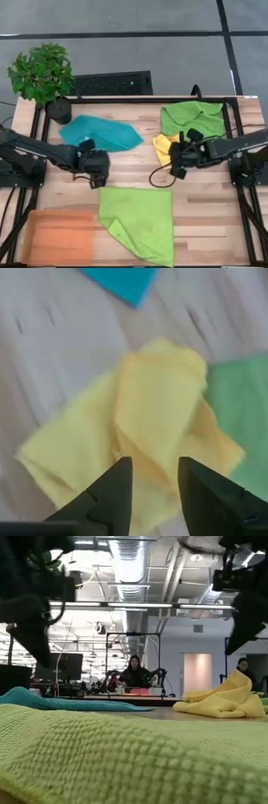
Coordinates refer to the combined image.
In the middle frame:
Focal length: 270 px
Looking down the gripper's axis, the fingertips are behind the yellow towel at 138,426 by 8.3 cm.
